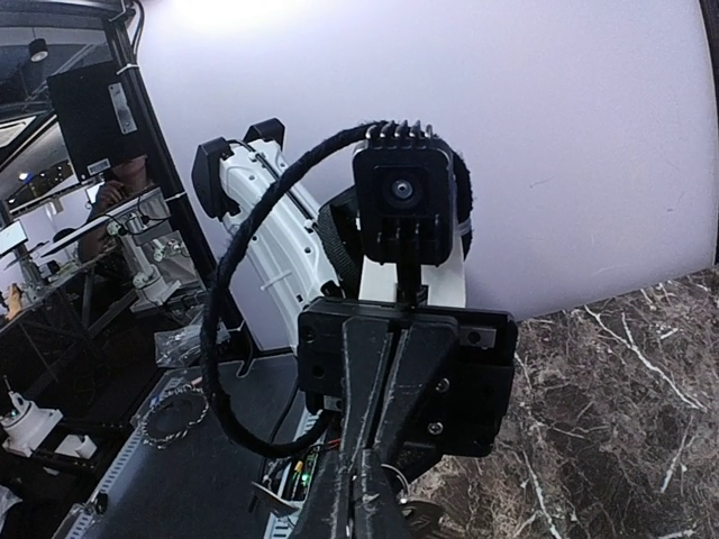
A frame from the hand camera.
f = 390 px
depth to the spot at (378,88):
20.9 in
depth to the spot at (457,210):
6.1 in
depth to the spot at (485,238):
24.0 in
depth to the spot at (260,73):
21.2 in
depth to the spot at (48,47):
95.5 in
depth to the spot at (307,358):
7.1 in
